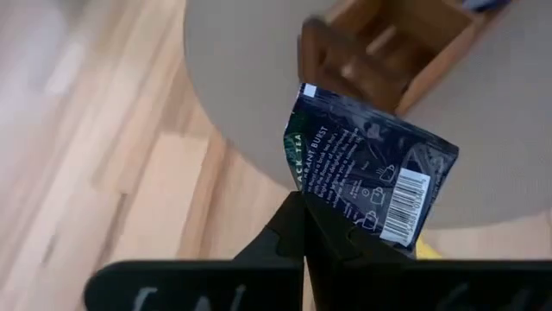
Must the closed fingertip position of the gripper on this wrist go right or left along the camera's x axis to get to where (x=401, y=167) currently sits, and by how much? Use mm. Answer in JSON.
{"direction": "right", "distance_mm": 37}

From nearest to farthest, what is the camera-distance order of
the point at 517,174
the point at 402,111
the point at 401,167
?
the point at 401,167, the point at 402,111, the point at 517,174

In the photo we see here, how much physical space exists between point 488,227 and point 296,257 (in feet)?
0.57

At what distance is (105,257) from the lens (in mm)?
189

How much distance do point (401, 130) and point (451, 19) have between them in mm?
125

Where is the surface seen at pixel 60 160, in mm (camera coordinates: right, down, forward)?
(-170, 2, 216)

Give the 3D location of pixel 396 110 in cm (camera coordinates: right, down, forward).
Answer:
(6.5, -2.6, 15.2)

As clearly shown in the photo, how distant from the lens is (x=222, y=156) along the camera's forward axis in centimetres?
20.6

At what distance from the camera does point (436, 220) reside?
0.583 feet

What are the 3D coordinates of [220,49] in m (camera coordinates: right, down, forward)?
(-0.049, -0.092, 0.236)

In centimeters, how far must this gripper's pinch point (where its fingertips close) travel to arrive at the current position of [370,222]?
2.8

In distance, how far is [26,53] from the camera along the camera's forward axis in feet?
0.83

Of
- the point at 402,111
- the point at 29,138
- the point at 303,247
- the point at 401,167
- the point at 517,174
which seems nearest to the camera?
the point at 303,247

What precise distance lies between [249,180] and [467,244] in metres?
0.15

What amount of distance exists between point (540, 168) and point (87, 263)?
0.31 m

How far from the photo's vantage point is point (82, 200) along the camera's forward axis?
0.668ft

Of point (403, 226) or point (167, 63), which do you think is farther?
point (167, 63)

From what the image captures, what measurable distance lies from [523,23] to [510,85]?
0.06 meters

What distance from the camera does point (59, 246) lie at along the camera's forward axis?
7.64 inches

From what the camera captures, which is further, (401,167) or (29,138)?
(29,138)

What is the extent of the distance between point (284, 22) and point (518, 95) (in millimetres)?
188

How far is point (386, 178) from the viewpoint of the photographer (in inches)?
4.21

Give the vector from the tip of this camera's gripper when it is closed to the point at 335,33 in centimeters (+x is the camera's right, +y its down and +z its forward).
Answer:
(2.1, -8.7, 4.2)

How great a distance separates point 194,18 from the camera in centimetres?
24.9

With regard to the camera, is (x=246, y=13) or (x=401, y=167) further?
(x=246, y=13)

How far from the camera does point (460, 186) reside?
18.3 cm

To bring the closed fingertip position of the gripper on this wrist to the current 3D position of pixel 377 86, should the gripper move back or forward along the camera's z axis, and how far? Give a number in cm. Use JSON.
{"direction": "forward", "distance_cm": 4.1}
